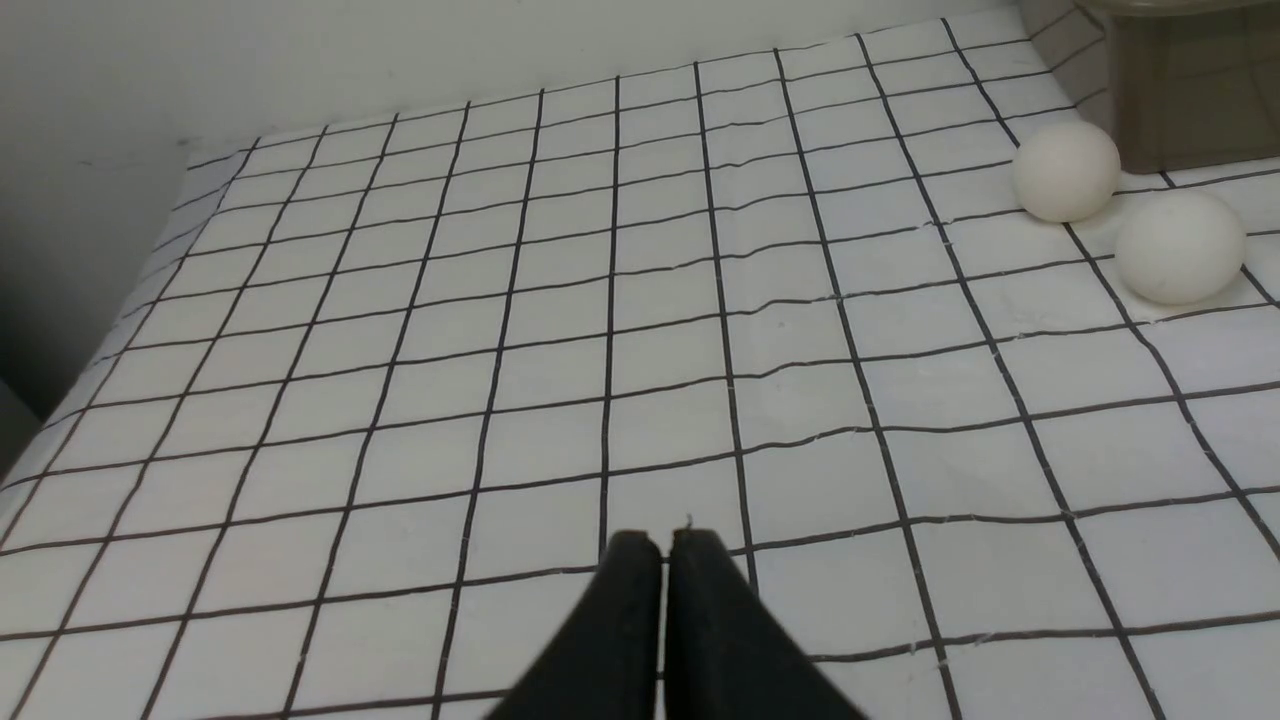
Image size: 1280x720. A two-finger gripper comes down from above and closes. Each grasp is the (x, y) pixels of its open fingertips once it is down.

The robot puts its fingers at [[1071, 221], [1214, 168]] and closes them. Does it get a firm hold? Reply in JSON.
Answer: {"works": false, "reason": "misses"}

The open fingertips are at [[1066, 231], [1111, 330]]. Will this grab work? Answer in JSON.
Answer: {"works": false, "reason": "misses"}

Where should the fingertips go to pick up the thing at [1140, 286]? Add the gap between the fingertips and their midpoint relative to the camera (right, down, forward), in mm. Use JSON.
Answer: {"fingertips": [[1080, 254], [1274, 284]], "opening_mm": 63, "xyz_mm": [194, -38, 332]}

